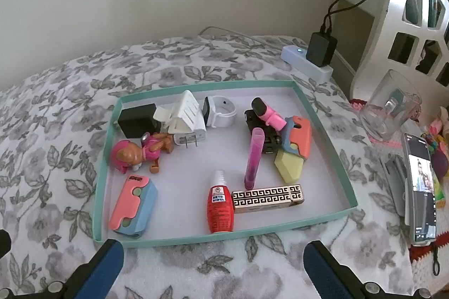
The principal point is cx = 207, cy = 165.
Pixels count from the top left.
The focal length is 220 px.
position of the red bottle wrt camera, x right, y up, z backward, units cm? (0.8, -3.2, -22.0)
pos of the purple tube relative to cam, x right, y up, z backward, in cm (4.0, 1.9, -20.4)
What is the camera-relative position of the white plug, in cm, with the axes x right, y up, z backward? (-2.6, 5.2, -27.5)
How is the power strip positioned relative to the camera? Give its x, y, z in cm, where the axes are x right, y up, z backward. (19.2, 23.5, -36.5)
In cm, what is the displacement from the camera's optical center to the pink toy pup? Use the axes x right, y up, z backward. (-8.8, 3.0, -24.9)
